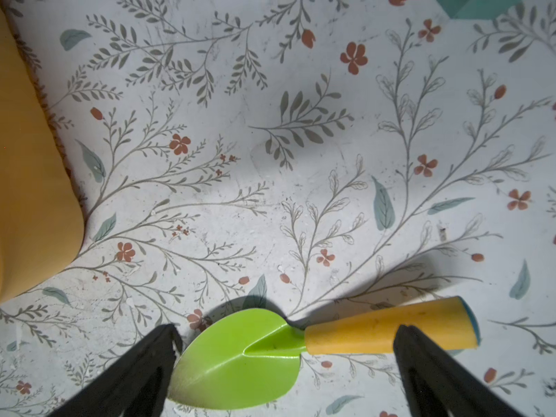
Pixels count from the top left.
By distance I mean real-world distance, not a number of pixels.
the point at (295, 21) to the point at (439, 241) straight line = 6.8 in.
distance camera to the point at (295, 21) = 6.0 in.
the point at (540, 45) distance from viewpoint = 5.4 in.
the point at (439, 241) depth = 6.4 in.
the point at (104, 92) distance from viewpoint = 6.9 in.
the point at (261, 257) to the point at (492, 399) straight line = 5.5 in.
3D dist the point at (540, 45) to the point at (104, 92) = 11.5 in.
